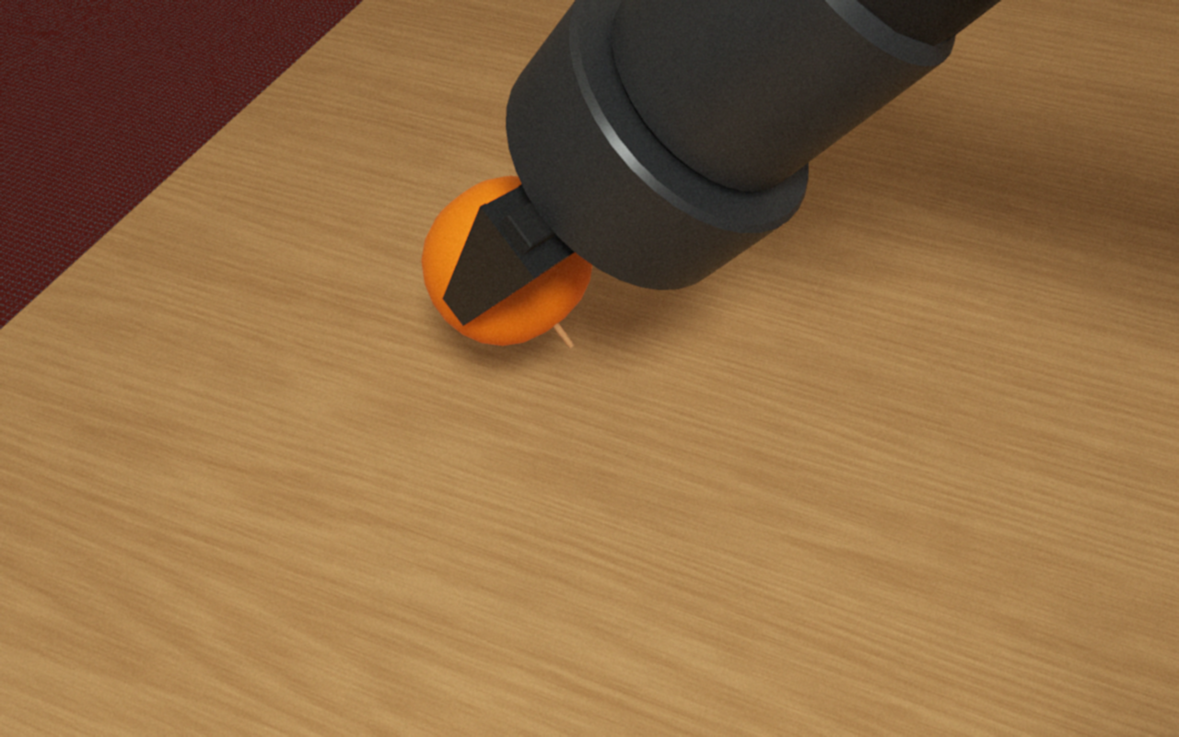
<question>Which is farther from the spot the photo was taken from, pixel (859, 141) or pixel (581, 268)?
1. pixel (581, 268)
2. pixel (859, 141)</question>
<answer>2. pixel (859, 141)</answer>
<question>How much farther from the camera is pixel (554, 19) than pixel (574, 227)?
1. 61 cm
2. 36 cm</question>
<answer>2. 36 cm</answer>
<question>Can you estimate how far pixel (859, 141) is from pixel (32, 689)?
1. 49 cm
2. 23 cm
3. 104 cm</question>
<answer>1. 49 cm</answer>
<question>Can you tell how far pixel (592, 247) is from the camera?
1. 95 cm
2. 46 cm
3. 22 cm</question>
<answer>3. 22 cm</answer>
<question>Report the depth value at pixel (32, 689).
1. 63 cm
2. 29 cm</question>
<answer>2. 29 cm</answer>
